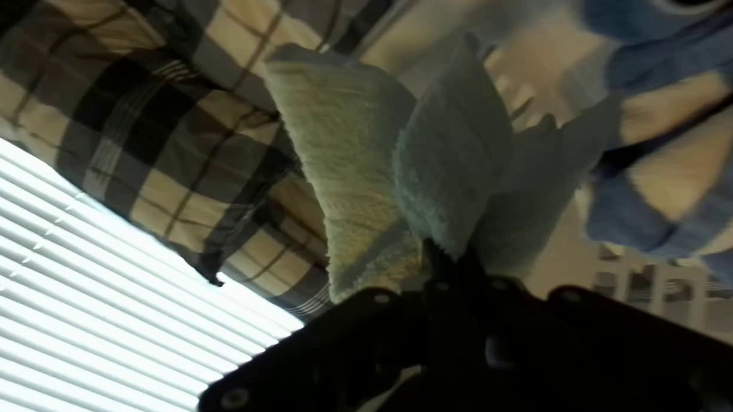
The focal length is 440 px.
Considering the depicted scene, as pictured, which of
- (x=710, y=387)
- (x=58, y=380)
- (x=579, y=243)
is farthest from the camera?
(x=58, y=380)

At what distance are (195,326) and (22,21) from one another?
921 millimetres

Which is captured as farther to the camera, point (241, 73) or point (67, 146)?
point (67, 146)

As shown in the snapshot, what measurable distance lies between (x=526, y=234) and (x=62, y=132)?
1218 millimetres

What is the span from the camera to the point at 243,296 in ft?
4.64

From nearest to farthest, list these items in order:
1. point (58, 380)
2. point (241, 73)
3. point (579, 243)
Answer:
point (579, 243) → point (241, 73) → point (58, 380)

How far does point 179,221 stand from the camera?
42.12 inches

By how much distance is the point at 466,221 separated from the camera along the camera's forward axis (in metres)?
0.15

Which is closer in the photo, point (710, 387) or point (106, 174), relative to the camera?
point (710, 387)

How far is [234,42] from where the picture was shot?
32.07 inches

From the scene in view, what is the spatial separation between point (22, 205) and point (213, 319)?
60.2cm

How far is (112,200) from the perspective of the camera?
1.10 metres

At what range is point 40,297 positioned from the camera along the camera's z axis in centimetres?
119.6

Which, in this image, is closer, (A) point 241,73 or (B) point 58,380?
(A) point 241,73

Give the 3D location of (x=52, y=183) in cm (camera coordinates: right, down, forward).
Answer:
(-84.3, -6.2, 118.2)

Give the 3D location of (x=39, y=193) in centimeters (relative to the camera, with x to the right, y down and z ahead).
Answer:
(-87.2, -3.4, 117.2)

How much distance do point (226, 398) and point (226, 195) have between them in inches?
38.61

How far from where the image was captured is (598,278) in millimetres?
328

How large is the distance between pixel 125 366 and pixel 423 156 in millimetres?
1445

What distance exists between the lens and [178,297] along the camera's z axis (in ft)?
4.38

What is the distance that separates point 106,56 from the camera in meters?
1.01

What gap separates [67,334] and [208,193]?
642 millimetres

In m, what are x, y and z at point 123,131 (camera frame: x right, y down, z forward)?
(-0.562, -0.173, 1.015)
